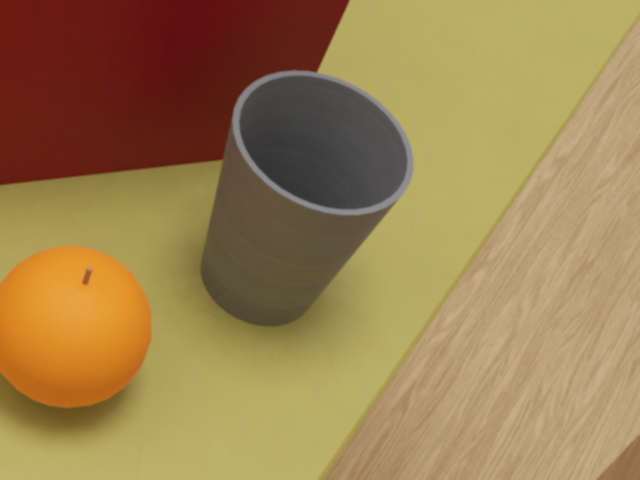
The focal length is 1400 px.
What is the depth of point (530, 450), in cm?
167.0
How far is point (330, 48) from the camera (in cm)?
82.2
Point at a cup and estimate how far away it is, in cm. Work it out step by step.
Location: (313, 161)
Opposite edges: (283, 324), (337, 78)
Apparent size = sqrt((337 - 283)^2 + (324 - 78)^2) = 252 px
True size: about 12.2 cm
Depth = focal length * true size / apparent size = 1400 * 12.2 / 252 = 67.8 cm
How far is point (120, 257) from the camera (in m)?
0.68
